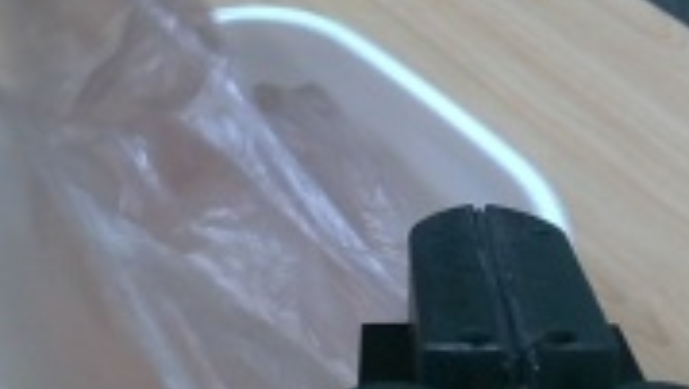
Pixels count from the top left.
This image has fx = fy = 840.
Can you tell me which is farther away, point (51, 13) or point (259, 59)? Point (259, 59) lies farther out.
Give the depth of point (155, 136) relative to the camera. Roughly 17.1 cm.
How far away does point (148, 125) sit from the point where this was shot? 17.2 cm, roughly.
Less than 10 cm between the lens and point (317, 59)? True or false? False.
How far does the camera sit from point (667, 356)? Somewhere near 34.1 cm.
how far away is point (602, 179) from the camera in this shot I'd say 40.5 cm.
